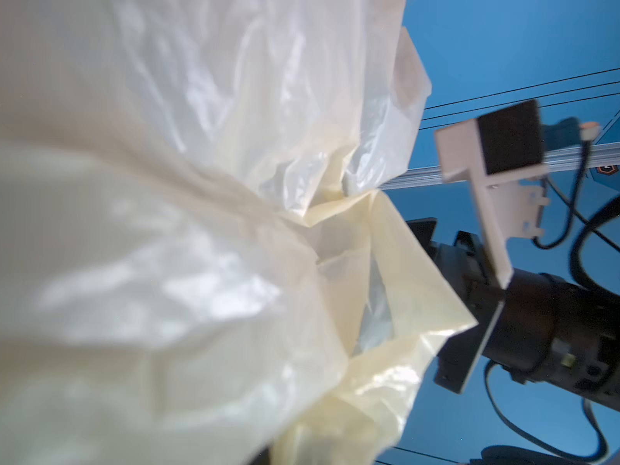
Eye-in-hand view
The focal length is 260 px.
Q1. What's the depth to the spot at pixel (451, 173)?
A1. Maybe 0.159 m.

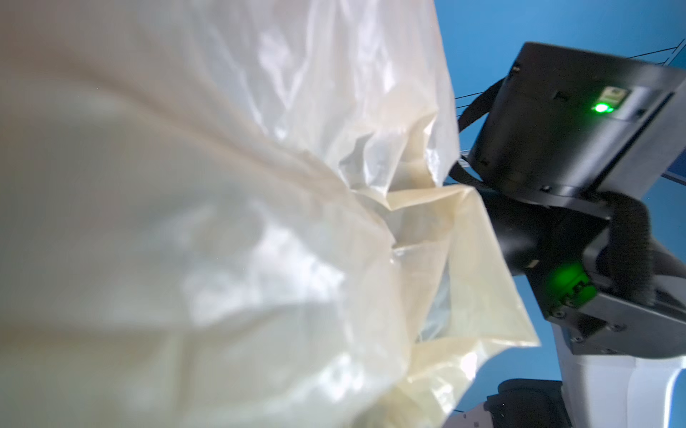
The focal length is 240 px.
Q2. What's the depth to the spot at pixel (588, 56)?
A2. Maybe 0.087 m.

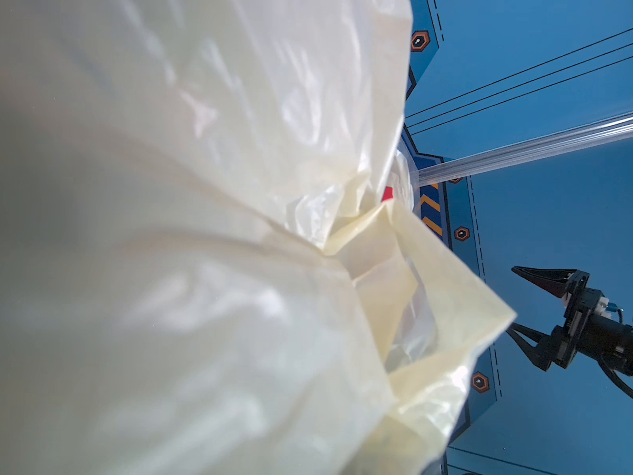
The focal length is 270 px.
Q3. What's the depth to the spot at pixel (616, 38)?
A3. Maybe 0.531 m.

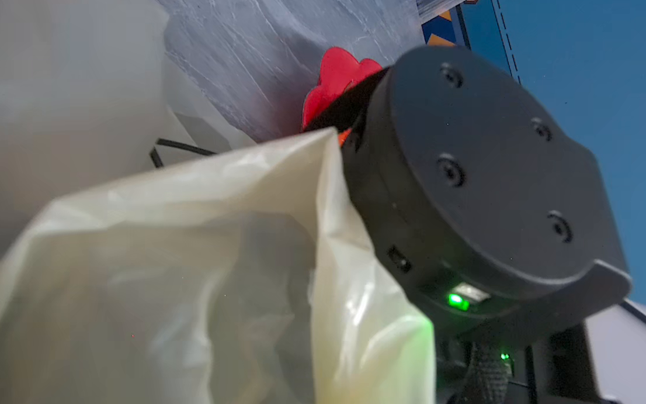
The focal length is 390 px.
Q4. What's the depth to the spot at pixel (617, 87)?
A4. Maybe 0.632 m.

